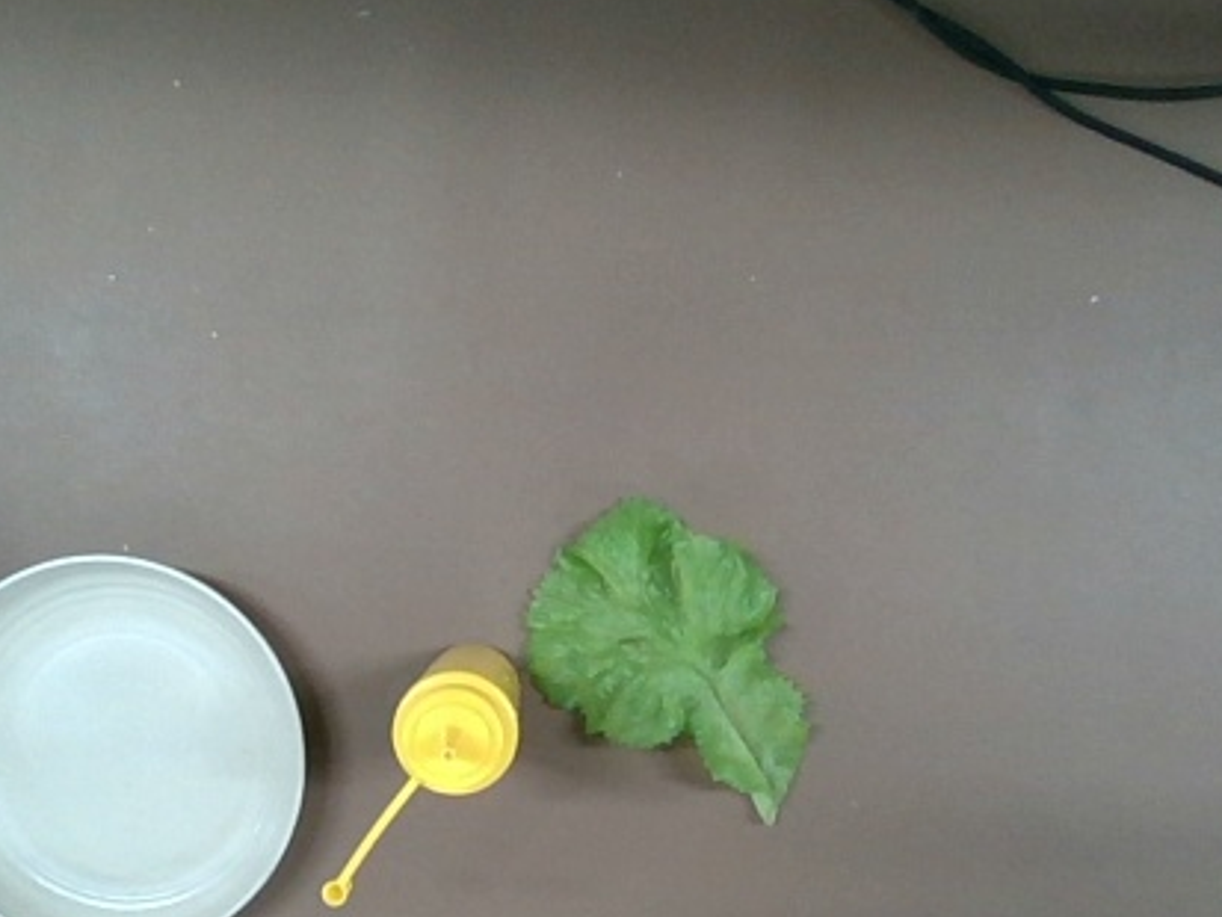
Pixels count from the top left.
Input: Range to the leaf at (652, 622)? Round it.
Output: 56 centimetres
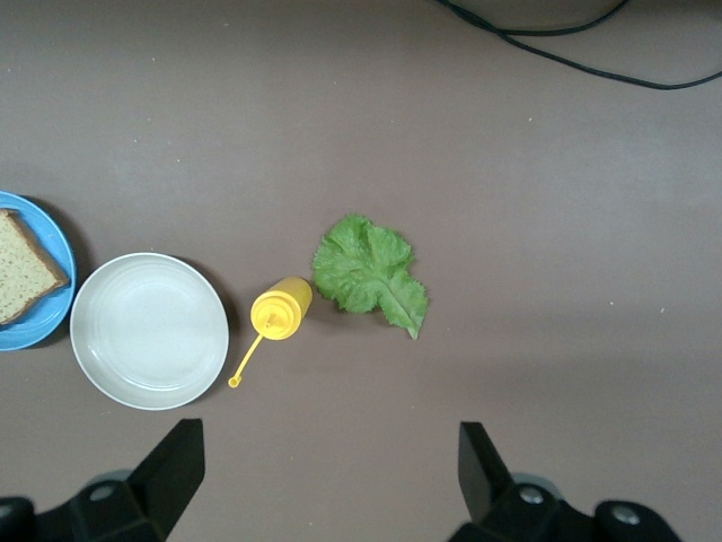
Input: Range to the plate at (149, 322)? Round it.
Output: 55 centimetres
